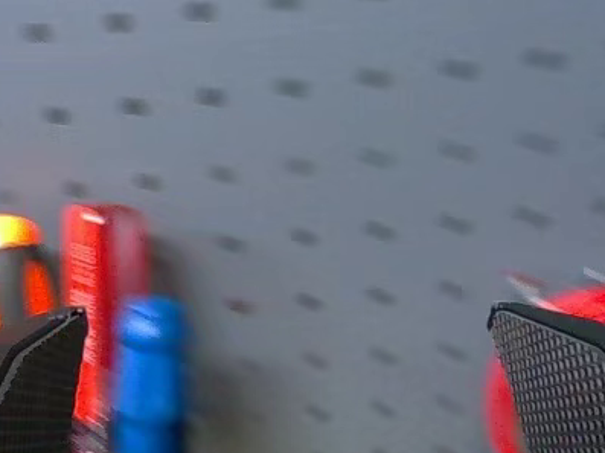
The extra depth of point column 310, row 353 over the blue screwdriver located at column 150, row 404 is 4.4 cm.
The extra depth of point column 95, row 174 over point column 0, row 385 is 13.1 cm.
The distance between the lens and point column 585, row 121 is 18.5 cm.
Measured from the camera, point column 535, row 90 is 18.2 cm away.
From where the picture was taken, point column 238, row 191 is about 19.4 cm away.
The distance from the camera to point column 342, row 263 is 20.0 cm.
